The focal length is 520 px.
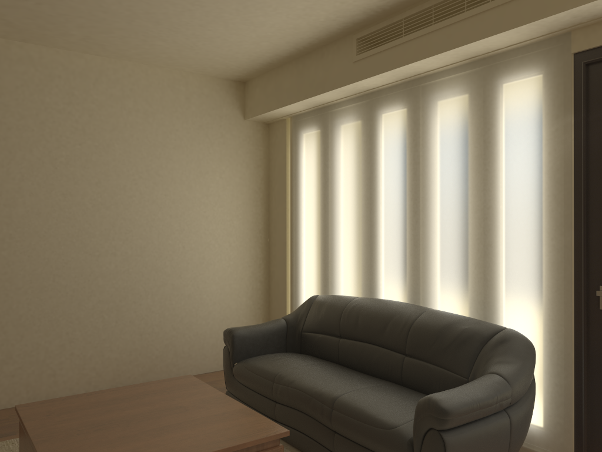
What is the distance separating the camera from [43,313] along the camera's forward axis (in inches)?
173

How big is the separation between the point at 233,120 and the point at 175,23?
1.60m

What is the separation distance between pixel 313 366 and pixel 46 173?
9.03 ft

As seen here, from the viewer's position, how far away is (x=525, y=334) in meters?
3.21

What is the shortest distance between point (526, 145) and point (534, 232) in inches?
21.3

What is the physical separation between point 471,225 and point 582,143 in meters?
0.87

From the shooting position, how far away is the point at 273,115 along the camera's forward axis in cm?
529

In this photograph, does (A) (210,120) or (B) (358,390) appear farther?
(A) (210,120)

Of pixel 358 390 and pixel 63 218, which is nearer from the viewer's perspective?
pixel 358 390

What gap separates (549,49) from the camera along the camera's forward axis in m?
3.09

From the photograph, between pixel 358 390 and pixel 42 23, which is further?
pixel 42 23

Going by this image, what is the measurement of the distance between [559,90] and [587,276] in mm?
1080

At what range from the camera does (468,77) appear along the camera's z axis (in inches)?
140

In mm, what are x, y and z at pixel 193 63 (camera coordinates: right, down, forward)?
(-1006, -1518, 4887)

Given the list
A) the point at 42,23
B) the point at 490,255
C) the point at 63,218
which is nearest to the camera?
the point at 490,255

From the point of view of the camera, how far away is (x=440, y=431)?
8.17ft

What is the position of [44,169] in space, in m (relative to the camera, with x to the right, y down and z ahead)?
(-2.16, -0.48, 4.41)

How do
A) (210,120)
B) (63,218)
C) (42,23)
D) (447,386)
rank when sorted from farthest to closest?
1. (210,120)
2. (63,218)
3. (42,23)
4. (447,386)

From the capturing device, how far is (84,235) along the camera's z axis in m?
4.59

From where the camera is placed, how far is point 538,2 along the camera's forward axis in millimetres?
2850

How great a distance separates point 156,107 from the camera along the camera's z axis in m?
4.97

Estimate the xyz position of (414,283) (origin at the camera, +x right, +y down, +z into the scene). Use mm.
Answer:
(859, 440, 3958)

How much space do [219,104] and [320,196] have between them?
147cm
